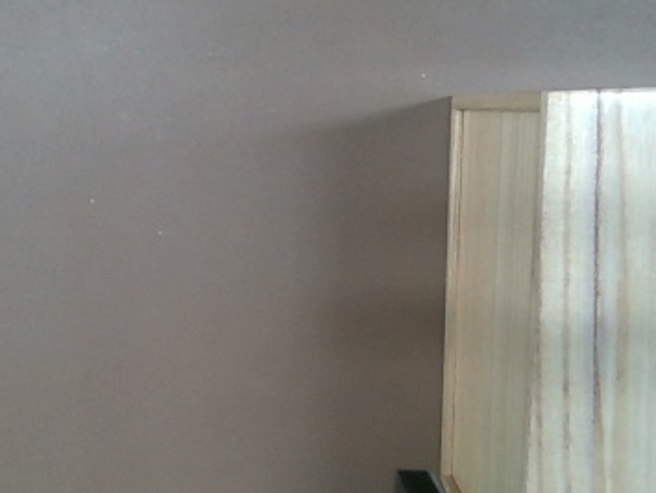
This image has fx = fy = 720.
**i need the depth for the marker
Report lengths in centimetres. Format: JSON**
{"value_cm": null}

